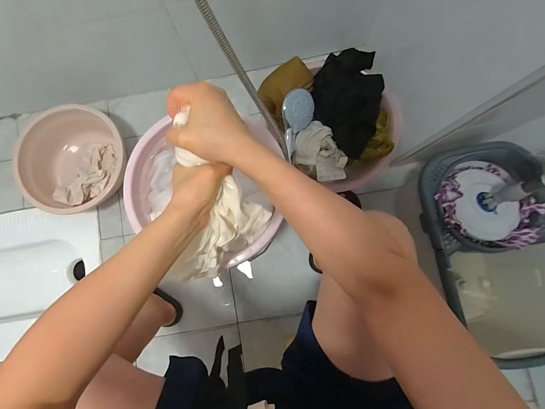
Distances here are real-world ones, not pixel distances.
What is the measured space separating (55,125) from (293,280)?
32.69 inches

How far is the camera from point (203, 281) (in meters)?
0.782

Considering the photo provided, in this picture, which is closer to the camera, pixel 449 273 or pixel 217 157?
pixel 217 157

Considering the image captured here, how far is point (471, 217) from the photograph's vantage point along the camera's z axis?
62.8 cm

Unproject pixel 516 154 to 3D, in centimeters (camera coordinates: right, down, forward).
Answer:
(52.5, -10.8, 63.3)

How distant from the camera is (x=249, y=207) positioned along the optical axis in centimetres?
36.2

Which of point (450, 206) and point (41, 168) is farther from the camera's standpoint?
point (41, 168)

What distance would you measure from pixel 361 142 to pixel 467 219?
0.286 m

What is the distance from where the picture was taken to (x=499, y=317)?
781 mm

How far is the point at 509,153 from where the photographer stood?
2.118ft

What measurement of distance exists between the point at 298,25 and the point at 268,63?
0.402ft

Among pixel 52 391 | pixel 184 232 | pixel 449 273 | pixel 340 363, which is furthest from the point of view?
pixel 449 273

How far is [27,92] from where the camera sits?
1.057 m

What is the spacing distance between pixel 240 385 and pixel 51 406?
0.256 metres

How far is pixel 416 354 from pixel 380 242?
0.096 metres

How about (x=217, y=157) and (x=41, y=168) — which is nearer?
(x=217, y=157)

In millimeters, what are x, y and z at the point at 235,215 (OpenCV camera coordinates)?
(-48, 14, 344)

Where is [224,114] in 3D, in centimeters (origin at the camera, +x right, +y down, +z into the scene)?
(-5.0, -9.3, 28.1)

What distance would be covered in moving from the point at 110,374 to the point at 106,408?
40mm

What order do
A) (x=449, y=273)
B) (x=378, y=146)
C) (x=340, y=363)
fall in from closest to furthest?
(x=340, y=363) < (x=449, y=273) < (x=378, y=146)

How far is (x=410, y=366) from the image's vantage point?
0.216 m

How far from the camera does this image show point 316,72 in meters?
0.753

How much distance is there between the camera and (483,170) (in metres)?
0.649
